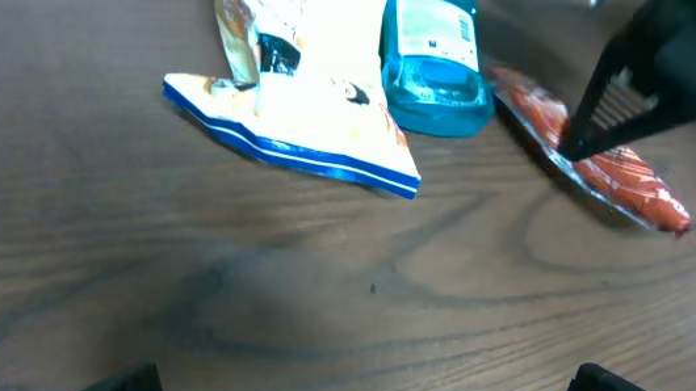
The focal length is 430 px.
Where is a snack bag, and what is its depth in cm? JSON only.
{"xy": [297, 112], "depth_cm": 21.6}
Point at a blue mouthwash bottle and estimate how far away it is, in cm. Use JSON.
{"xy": [440, 96], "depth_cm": 26.5}
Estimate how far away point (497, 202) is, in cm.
28.8
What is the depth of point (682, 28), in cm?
20.8
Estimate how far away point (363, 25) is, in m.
0.273
